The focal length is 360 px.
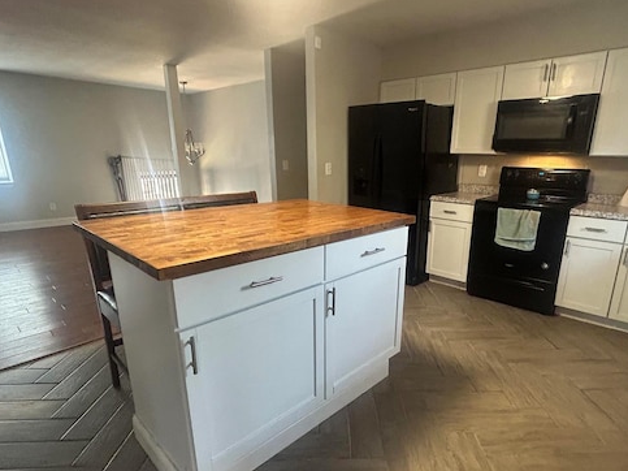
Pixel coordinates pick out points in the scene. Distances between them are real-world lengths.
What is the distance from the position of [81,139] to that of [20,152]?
88 centimetres

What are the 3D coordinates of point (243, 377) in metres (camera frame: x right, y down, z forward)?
(-0.26, 0.54, 1.37)

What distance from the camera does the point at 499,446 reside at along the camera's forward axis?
1.50 metres

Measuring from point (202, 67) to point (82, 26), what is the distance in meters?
1.83

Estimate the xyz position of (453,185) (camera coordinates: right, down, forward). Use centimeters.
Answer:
(146, -51, 369)

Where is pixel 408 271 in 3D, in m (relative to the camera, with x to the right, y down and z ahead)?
(0.95, 0.36, 3.51)

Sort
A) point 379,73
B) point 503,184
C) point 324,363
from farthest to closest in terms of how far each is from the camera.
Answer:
point 379,73 → point 503,184 → point 324,363

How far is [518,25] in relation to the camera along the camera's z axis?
123 inches

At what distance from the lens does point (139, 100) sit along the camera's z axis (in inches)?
298

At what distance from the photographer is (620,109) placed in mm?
2545

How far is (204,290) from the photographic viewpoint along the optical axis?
120cm

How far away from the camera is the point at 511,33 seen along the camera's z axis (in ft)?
10.4

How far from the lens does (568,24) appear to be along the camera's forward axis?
287 cm

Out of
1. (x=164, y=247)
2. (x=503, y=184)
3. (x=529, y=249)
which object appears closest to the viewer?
(x=164, y=247)

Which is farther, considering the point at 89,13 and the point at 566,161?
the point at 89,13

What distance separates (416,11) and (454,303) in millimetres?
2471

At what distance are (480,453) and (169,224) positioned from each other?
1.70m

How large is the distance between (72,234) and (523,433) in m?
6.47

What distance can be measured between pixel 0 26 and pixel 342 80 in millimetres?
3347

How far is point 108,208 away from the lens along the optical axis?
6.50 feet

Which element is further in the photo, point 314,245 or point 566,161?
point 566,161

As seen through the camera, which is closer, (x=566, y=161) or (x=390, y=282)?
(x=390, y=282)

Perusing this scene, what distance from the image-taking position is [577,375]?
6.46 ft
